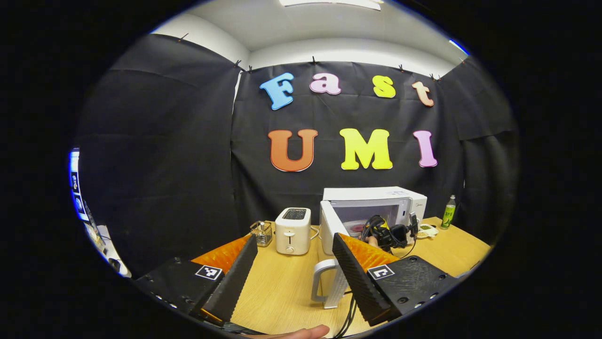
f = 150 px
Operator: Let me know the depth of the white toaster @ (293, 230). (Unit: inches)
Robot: Approximately 18.1 in
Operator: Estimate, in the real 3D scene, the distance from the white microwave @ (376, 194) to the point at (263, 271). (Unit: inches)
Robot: Approximately 20.0 in
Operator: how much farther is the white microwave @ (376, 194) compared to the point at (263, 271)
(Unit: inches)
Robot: Approximately 6.2 in
